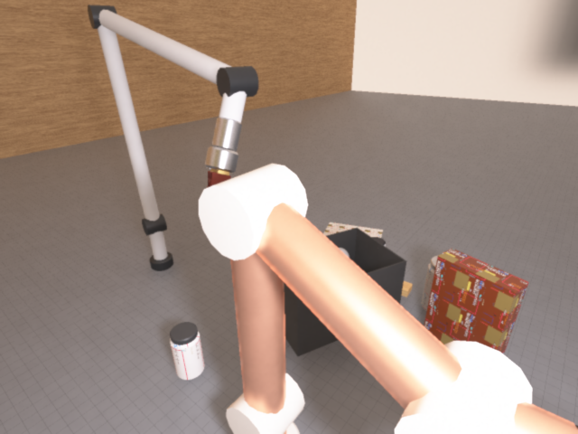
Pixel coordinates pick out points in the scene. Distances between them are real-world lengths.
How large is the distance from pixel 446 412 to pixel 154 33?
85.2cm

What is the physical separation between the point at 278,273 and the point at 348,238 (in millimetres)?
670

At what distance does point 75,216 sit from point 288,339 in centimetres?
116.3

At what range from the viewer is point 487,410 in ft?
0.872

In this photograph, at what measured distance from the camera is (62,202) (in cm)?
165.3

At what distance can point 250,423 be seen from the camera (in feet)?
1.697

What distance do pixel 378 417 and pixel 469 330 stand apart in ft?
0.880

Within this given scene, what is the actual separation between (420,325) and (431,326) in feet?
1.916

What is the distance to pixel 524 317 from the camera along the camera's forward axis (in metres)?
0.919

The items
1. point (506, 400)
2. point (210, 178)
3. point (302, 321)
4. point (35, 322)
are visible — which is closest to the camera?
point (506, 400)

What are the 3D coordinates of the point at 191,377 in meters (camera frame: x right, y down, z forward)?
(-0.207, 0.342, 0.755)

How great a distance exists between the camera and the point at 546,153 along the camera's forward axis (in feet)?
7.438

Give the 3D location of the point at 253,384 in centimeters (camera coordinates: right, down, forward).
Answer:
(-5.1, 23.8, 50.2)

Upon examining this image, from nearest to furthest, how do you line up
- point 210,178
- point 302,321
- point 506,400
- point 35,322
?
point 506,400
point 210,178
point 302,321
point 35,322

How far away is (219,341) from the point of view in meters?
0.860

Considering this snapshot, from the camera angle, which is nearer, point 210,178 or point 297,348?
point 210,178

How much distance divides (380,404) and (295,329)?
22.4cm

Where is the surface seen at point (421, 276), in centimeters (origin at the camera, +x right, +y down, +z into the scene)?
(40.8, 18.2, 109.0)

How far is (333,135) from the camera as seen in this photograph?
2798 mm

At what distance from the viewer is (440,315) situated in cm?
81.1

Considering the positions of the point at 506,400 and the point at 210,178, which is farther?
the point at 210,178

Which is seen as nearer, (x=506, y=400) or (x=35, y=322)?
(x=506, y=400)

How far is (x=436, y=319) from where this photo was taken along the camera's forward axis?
2.700 feet
